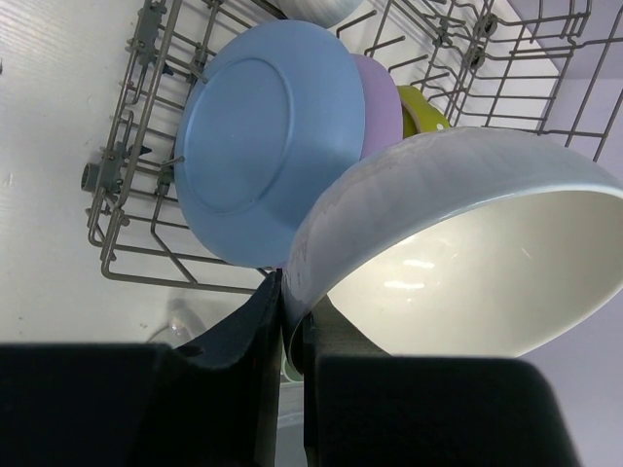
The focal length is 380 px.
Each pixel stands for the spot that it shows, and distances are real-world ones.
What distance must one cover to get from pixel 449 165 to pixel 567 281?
9.2 cm

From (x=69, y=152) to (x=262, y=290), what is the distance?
0.320m

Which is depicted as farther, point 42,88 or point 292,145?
point 42,88

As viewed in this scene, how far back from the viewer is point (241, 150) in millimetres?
281

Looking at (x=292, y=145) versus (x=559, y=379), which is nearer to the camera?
(x=292, y=145)

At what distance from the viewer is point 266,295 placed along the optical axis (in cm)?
11.7

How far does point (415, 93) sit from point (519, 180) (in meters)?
0.276

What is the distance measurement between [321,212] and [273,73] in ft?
0.616

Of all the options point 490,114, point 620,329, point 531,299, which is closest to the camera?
point 531,299

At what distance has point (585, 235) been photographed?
13.5cm

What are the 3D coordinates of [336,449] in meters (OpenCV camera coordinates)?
(0.002, 0.016, 0.029)

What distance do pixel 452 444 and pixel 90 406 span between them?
0.096ft

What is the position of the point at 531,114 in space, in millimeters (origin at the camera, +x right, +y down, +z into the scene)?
(467, -256, 794)

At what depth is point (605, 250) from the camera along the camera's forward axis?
0.430 ft

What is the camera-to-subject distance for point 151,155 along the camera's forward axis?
0.371 metres

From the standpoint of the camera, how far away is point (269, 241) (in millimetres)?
272

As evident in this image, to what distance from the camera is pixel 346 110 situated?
245mm

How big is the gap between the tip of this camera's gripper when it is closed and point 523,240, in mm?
97

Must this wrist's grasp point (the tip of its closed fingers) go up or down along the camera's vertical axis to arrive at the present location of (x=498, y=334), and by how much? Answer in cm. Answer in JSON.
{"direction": "down", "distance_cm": 2.6}

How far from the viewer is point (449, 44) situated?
1.786 ft

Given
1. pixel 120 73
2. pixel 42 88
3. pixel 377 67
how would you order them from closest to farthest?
pixel 377 67 → pixel 42 88 → pixel 120 73

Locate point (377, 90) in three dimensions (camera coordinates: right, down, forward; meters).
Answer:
(0.046, -0.100, 0.263)

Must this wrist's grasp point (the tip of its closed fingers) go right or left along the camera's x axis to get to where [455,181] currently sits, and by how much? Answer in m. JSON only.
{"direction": "right", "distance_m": 0.041}

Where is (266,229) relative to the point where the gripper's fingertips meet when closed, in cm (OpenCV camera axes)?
(-2.5, -2.2, 11.8)

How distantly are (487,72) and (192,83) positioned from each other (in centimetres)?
48.9

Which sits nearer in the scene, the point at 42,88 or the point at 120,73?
the point at 42,88

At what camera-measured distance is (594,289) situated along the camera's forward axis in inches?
5.55
